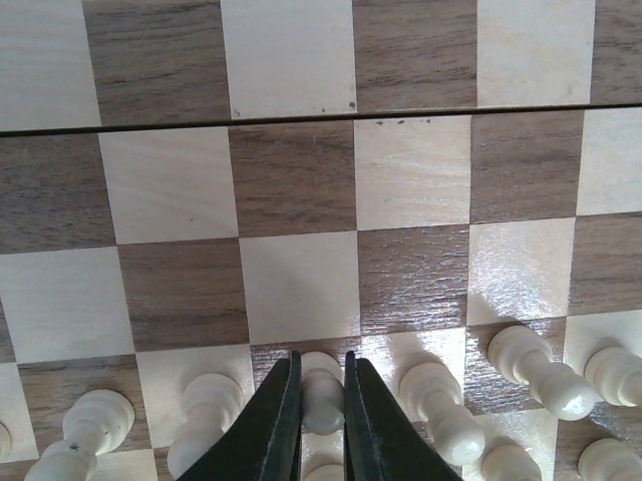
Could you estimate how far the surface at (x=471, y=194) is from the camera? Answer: 10.3 cm
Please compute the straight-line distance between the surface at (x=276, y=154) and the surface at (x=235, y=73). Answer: 2.1 cm
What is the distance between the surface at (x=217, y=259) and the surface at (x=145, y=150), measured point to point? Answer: 3.1 cm
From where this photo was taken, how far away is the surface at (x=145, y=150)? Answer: 9.5 cm
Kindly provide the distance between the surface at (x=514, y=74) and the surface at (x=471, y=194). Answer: 3.1 cm
